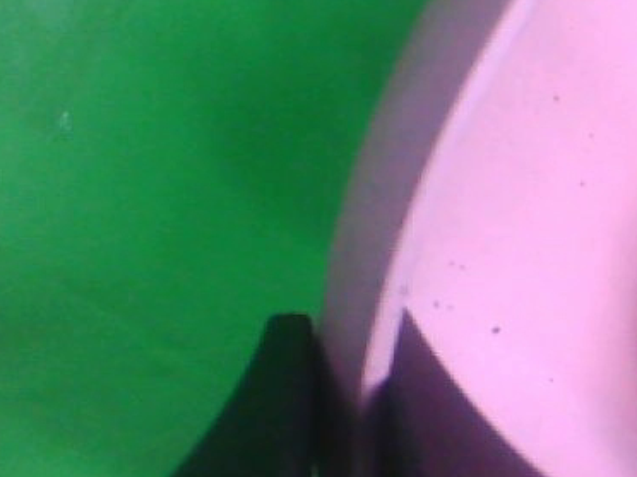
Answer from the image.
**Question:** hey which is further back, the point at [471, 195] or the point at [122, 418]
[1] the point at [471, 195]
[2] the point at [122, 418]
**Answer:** [2] the point at [122, 418]

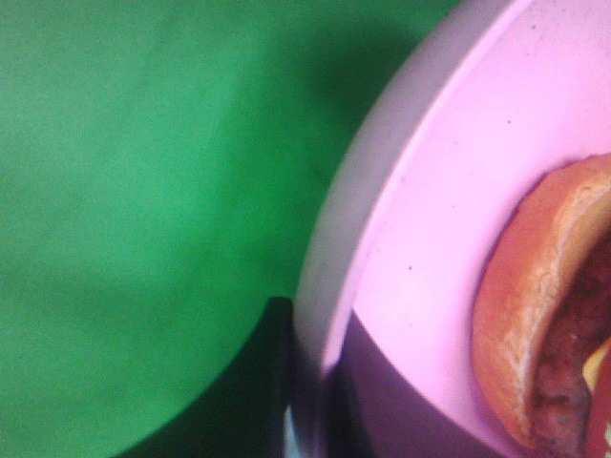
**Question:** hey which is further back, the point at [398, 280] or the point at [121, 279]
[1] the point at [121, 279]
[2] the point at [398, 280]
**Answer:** [1] the point at [121, 279]

